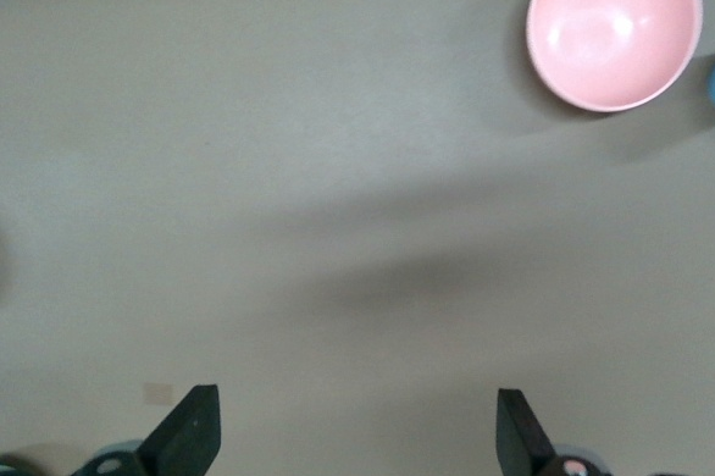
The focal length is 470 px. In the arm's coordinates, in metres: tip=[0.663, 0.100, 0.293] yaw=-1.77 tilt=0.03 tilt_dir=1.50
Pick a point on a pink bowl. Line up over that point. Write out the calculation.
Pink bowl: pixel (614, 22)
Going straight down, the gripper lands at: (387, 251)
Gap right in the picture ≈ 0.201 m
Gap up in the picture ≈ 0.203 m
Picture right, in the arm's axes = (cos(yaw), sin(yaw)) = (cos(-1.77), sin(-1.77)) = (-0.198, -0.980)
Picture up, in the arm's axes = (-sin(yaw), cos(yaw)) = (0.980, -0.198)
Move = gap right × picture right + gap up × picture up = 0.201 × (-0.198, -0.980) + 0.203 × (0.980, -0.198) = (0.159, -0.237) m
Target = tip + move = (0.663, 0.100) + (0.159, -0.237) = (0.822, -0.137) m
Distance to move = √(0.159² + (-0.237)²) = 0.285 m
Lined up already (within 0.02 m)? 0.285 ≥ 0.02, so no
